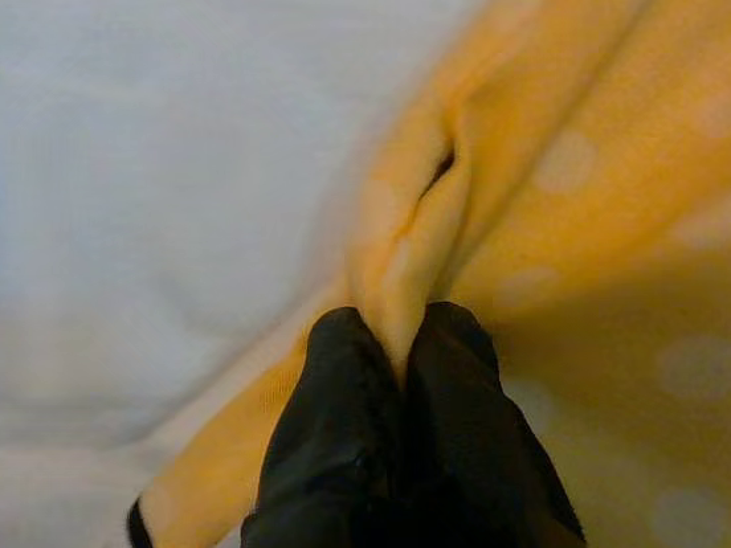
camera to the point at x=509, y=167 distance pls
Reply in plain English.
About 8.6 cm.
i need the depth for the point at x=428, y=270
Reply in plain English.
Around 7.9 cm.
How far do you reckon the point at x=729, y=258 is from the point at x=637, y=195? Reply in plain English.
The distance is about 1.6 cm.
